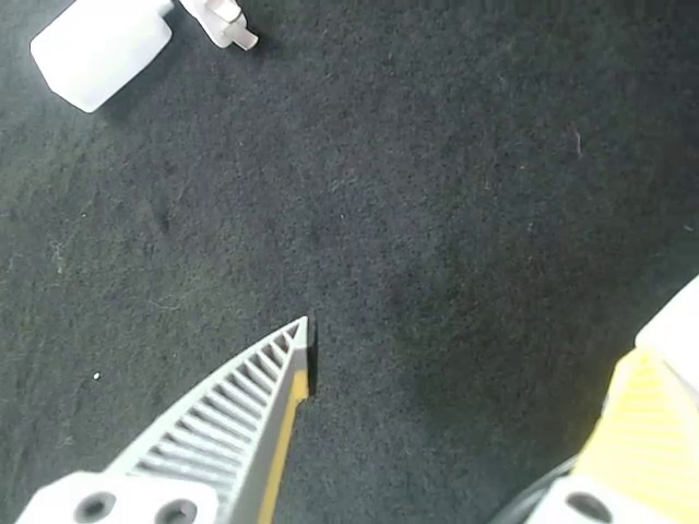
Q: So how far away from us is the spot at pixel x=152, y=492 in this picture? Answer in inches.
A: 3.0 inches
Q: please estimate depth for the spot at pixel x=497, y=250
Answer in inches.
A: 5.9 inches
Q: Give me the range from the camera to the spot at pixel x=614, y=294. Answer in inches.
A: 5.4 inches
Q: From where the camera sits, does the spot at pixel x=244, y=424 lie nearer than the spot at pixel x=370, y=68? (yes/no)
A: yes
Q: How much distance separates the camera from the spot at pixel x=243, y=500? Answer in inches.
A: 3.2 inches
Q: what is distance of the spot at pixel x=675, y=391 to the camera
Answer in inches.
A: 3.9 inches
